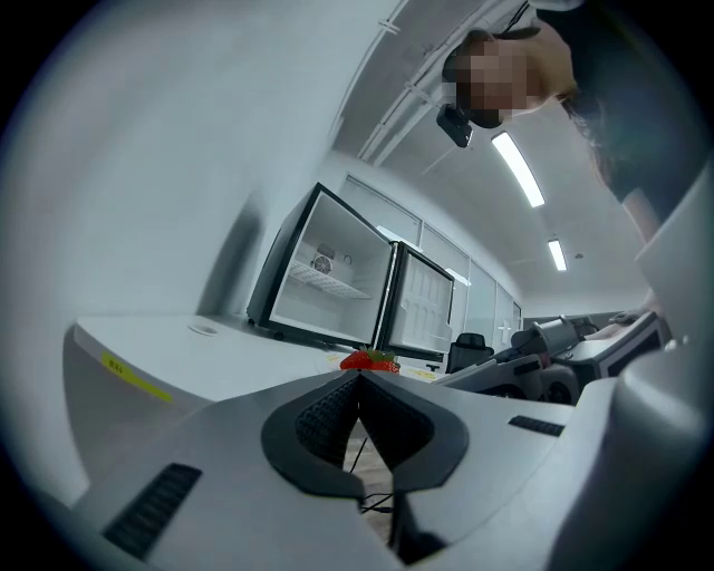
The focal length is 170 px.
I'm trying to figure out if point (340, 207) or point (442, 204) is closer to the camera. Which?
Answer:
point (340, 207)
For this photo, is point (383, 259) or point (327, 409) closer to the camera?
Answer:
point (327, 409)
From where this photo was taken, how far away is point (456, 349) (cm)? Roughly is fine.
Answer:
173
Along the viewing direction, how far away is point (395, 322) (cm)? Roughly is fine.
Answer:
62
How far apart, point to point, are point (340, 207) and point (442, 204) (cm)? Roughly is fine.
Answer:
246
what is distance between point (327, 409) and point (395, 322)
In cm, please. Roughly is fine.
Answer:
57
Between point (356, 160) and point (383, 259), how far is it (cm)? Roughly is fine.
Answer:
173
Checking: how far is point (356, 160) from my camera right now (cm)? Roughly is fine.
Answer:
173
